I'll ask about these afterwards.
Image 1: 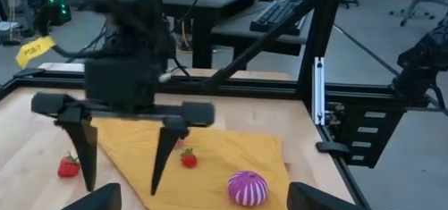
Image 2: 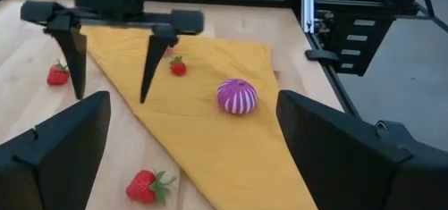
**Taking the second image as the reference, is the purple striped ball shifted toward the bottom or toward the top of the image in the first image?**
Toward the bottom

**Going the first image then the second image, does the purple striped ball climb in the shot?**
Yes

